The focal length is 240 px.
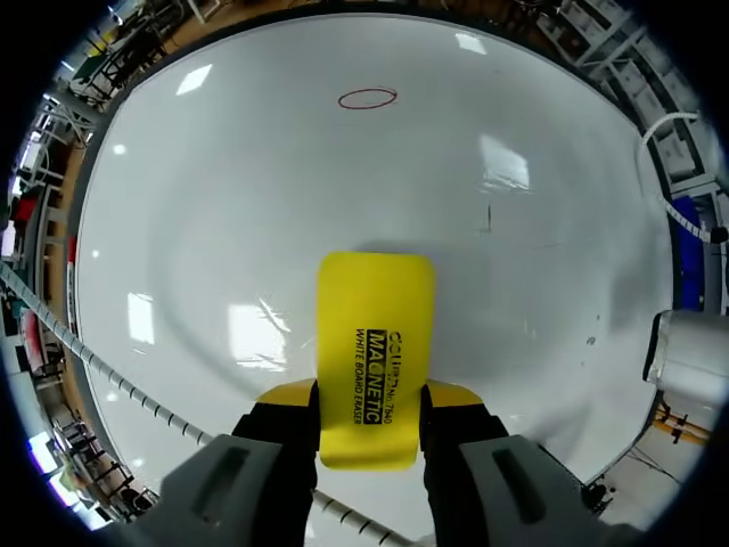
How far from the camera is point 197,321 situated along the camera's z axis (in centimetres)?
12.6

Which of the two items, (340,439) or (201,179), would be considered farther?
(201,179)

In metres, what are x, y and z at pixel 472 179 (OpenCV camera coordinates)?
(0.063, -0.062, 0.131)

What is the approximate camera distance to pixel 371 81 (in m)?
0.13

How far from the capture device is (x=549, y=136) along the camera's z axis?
13.3 centimetres

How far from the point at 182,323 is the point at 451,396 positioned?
0.17 m

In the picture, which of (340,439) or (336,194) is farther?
(336,194)

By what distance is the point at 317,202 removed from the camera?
0.13 meters

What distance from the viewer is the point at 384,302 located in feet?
0.30

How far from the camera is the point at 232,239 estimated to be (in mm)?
127

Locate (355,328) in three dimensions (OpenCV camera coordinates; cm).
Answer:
(-0.6, 1.9, 9.1)

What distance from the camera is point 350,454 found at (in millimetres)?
86

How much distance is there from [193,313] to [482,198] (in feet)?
0.65

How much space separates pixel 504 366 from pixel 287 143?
0.20 meters

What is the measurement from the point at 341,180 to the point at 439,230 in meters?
0.06

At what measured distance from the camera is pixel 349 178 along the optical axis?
0.13 meters

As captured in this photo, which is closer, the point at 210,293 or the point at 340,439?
the point at 340,439
